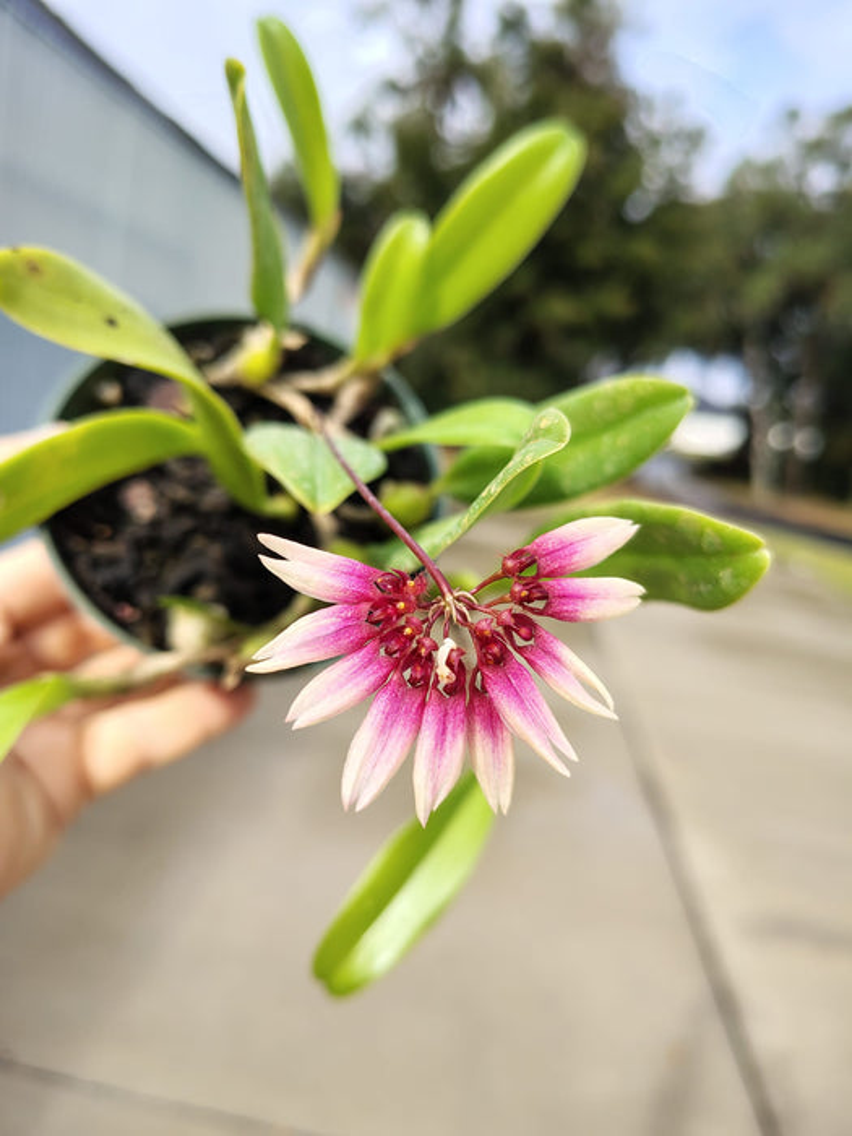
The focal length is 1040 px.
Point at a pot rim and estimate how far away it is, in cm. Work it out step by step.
Location: (177, 325)
Endpoints: (47, 549), (343, 348)
Size in the image = sqrt((343 - 47)**2 + (549 - 348)**2) = 358 px
True size ~ 9.7 cm
Distance = focal length * true size / size in the image = 1040 * 9.7 / 358 = 28.2 cm
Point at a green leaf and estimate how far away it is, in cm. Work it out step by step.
Location: (258, 211)
Endpoints: (232, 59), (278, 328)
Size in the image = sqrt((278 - 232)**2 + (328 - 59)**2) = 273 px
True size ~ 6.2 cm
Distance = focal length * true size / size in the image = 1040 * 6.2 / 273 = 23.6 cm
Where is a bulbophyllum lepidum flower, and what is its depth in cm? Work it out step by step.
Location: (447, 659)
Endpoints: (252, 669), (638, 601)
Size in the image = sqrt((638 - 252)**2 + (669 - 601)**2) = 392 px
True size ~ 6.3 cm
Distance = focal length * true size / size in the image = 1040 * 6.3 / 392 = 16.7 cm
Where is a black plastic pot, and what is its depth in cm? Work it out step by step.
Location: (192, 505)
Endpoints: (72, 589), (396, 375)
Size in the image = sqrt((396 - 72)**2 + (589 - 375)**2) = 388 px
True size ~ 10.7 cm
Distance = focal length * true size / size in the image = 1040 * 10.7 / 388 = 28.7 cm
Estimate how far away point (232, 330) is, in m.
0.306
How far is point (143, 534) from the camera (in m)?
0.285
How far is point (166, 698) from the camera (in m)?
0.336
